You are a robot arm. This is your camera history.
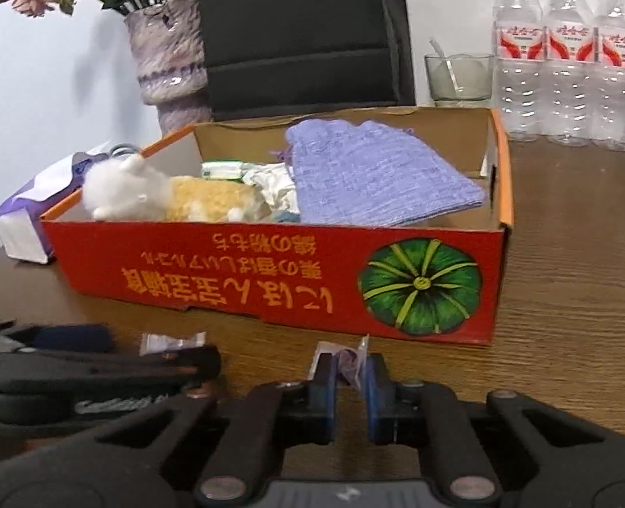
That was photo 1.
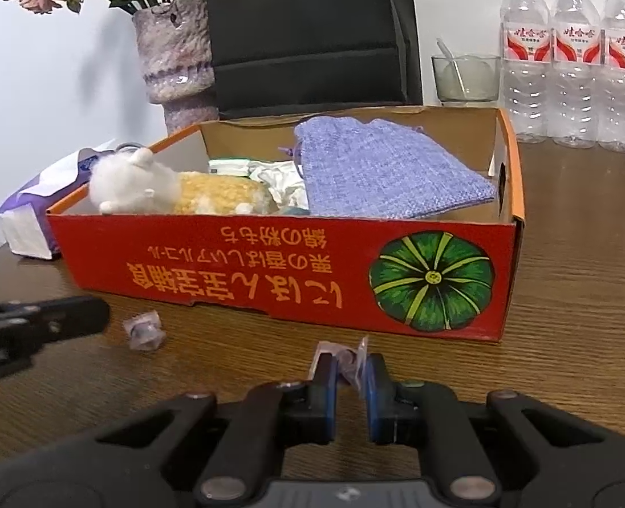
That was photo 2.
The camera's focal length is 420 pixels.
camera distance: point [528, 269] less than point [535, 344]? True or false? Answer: false
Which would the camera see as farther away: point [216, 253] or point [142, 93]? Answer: point [142, 93]
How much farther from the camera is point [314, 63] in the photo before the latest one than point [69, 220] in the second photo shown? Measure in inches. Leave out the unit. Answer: 7.7
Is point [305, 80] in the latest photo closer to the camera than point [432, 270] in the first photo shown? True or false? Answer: false
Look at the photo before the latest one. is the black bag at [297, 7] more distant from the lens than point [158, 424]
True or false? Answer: true
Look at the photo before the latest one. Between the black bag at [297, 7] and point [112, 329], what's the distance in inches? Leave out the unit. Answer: 15.8
